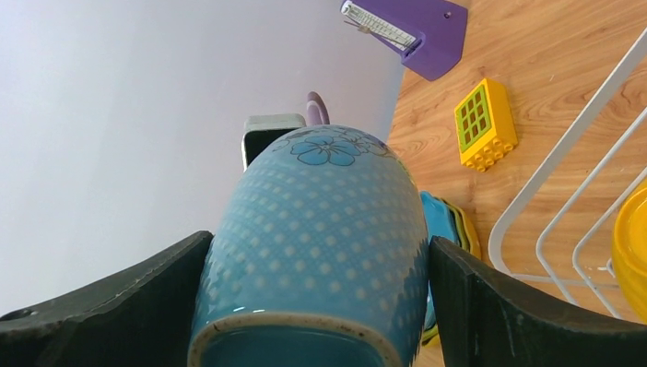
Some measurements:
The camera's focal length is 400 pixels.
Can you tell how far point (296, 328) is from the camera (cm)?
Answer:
around 9.9 centimetres
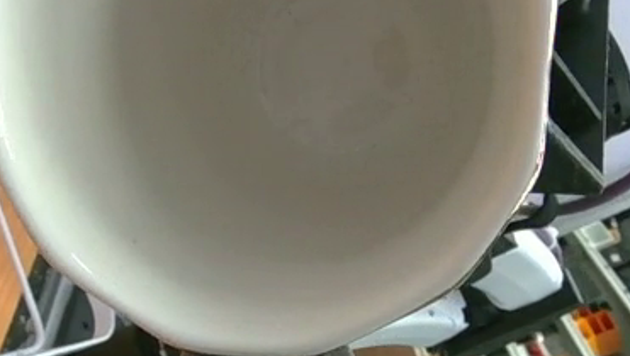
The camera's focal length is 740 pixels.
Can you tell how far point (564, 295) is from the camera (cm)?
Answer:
around 57.8 centimetres
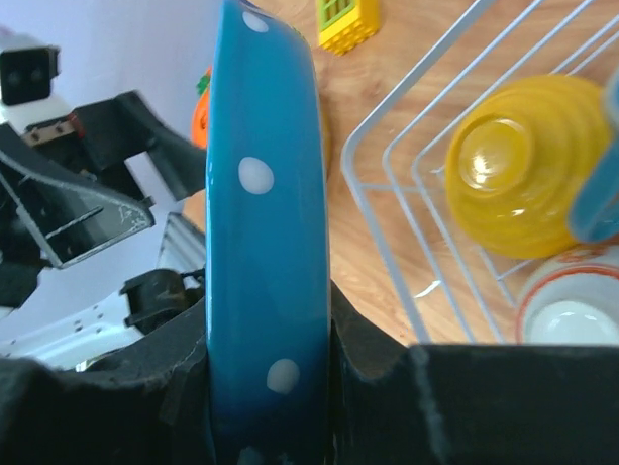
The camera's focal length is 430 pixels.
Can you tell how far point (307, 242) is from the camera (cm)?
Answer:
around 8.6 centimetres
